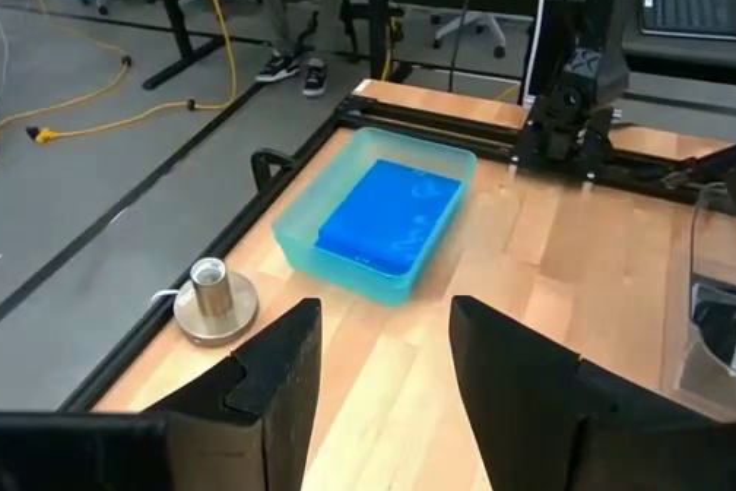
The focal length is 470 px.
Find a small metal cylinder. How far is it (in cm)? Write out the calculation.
Location: (208, 272)
Edge pixels: (205, 258), (219, 315)
Size in pixels = √((219 − 205)² + (315 − 258)²) = 59 px
Real size ≈ 6.8 cm
Distance = focal length × real size ÷ size in pixels = 470 × 6.8 ÷ 59 = 54.2 cm
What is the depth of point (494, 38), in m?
2.828
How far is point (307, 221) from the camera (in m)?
0.648
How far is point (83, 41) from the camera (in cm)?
338.1
